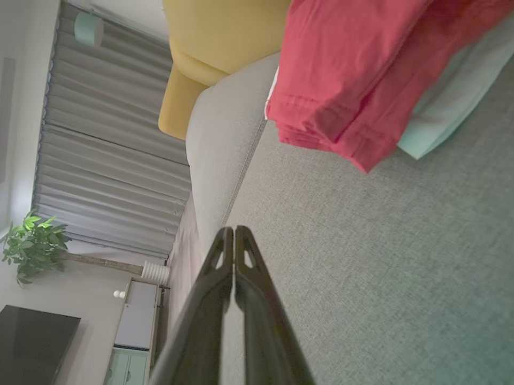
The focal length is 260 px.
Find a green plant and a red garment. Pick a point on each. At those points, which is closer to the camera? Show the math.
Green plant: at (34, 241), depth ≈ 298.8 cm
Red garment: at (370, 48), depth ≈ 12.3 cm
Depths: 12.3 < 298.8
Answer: red garment
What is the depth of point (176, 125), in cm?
269.7
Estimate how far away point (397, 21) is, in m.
0.114
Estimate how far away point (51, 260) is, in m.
3.131
